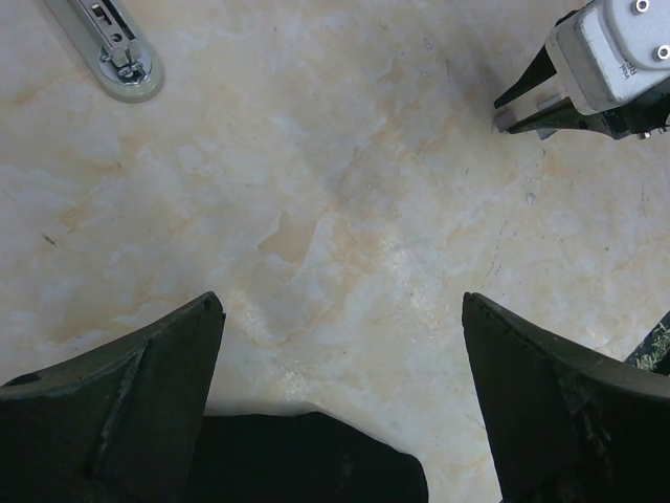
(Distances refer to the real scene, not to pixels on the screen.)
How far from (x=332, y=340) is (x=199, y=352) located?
0.15 metres

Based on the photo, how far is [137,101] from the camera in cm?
24.3

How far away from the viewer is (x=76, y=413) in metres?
0.07

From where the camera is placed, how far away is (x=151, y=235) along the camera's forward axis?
0.24m

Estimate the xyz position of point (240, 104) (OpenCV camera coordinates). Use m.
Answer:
(-0.065, -0.096, 0.264)

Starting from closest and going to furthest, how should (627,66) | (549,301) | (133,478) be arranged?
(133,478), (627,66), (549,301)

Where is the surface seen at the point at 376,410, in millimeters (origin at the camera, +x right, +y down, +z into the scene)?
(24, 106, 273)

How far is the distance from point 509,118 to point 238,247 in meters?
0.24

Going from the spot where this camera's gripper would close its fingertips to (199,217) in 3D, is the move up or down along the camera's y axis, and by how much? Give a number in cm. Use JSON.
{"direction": "up", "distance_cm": 4.0}

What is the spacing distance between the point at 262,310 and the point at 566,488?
200 mm

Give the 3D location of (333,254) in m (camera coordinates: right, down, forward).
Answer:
(-0.005, 0.001, 0.274)

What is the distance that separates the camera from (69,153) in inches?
9.08

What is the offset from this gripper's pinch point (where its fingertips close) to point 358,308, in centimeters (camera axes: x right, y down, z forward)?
(1.1, 1.9, 12.7)

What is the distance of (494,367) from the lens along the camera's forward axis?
11.6 centimetres

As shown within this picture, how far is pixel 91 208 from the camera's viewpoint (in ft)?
0.76

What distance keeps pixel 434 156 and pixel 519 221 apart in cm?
8.8

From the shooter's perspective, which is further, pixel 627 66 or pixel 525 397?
pixel 627 66

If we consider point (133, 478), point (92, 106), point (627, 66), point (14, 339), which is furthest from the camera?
point (92, 106)

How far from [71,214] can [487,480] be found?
325 millimetres

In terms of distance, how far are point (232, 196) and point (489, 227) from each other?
19.2 centimetres

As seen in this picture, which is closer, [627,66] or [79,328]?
[627,66]

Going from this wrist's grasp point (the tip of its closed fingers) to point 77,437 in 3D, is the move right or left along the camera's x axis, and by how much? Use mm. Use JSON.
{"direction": "left", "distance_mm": 46}

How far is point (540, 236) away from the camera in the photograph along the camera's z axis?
1.085 feet

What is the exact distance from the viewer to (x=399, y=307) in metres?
0.28

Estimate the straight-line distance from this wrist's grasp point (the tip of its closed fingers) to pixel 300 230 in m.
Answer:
0.13

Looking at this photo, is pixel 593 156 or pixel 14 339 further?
pixel 593 156

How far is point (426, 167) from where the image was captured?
0.30 m
